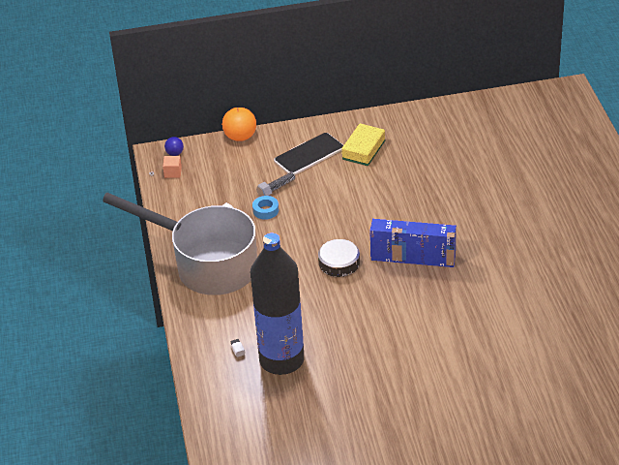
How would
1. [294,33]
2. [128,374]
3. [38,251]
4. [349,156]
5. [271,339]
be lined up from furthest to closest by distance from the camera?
[38,251] > [128,374] > [294,33] > [349,156] > [271,339]

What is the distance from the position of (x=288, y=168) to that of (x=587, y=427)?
0.95 meters

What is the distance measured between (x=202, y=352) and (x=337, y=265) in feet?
1.09

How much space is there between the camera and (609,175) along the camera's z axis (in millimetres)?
3331

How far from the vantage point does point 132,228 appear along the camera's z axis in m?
4.46

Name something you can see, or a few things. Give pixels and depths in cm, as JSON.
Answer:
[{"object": "bolt", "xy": [275, 184], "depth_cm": 332.9}, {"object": "sponge", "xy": [363, 144], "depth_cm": 340.0}]

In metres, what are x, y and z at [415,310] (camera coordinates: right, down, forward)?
(0.211, 0.155, 3.052)

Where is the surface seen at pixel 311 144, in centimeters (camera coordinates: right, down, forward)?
(0.5, -19.7, 344.9)

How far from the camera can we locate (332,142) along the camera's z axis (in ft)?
11.32

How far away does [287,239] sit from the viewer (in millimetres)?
3227

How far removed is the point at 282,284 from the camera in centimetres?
278.7

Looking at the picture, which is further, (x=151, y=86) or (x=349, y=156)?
(x=151, y=86)

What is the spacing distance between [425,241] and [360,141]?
0.39 m

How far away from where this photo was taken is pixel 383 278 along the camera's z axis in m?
3.12

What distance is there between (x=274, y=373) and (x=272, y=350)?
0.06 m

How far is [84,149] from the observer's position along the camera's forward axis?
15.588 ft

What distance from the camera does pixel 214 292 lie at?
310.7 cm

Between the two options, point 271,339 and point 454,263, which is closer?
point 271,339
